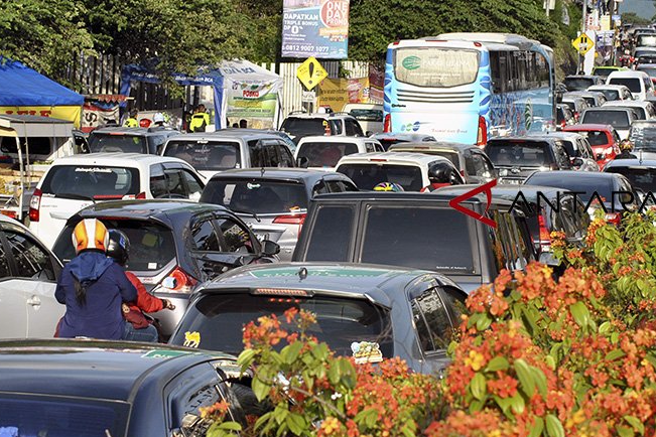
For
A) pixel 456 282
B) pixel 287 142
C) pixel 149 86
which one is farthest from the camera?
pixel 149 86

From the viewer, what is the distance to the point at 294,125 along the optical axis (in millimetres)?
31876

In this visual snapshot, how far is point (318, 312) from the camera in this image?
7398 millimetres

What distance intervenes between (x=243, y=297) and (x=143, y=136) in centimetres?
1741

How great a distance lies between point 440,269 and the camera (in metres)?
10.4

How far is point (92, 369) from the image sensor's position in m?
5.16

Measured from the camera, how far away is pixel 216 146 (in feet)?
69.4

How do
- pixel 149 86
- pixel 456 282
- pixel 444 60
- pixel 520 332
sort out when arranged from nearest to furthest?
pixel 520 332 < pixel 456 282 < pixel 444 60 < pixel 149 86

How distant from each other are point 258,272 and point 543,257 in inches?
202

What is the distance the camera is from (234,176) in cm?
1619

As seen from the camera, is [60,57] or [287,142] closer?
[287,142]

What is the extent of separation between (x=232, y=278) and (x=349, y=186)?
9057 mm

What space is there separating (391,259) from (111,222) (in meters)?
2.87

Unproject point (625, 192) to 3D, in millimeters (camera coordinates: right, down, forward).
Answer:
(3858, -333, 18410)

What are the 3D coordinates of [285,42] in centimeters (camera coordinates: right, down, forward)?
(-136, -564, 4564)

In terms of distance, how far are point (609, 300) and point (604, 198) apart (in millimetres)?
10616

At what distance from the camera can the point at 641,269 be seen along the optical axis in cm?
805

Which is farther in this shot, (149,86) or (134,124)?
(149,86)

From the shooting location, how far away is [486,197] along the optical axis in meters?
11.0

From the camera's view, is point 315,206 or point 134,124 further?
point 134,124

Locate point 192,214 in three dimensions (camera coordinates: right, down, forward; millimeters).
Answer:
(-1212, -32, 12815)

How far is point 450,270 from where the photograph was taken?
10.3 meters

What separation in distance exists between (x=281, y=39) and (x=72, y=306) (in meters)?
42.2
